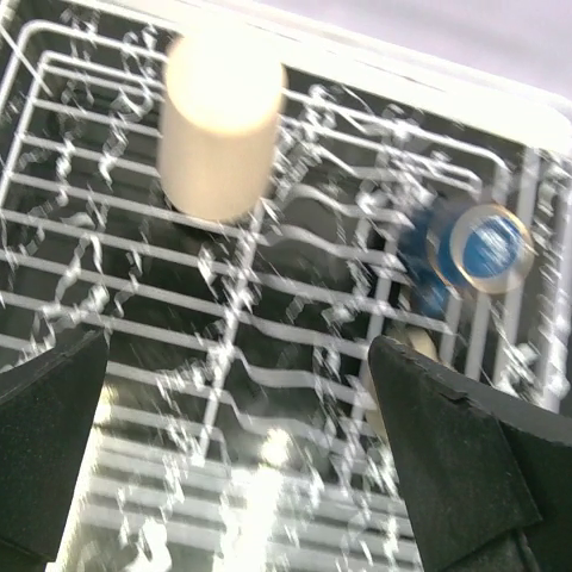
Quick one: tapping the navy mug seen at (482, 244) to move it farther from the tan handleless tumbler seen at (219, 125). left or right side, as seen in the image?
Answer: Left.
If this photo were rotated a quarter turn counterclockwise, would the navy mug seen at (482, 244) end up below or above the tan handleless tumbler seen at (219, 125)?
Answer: Above.
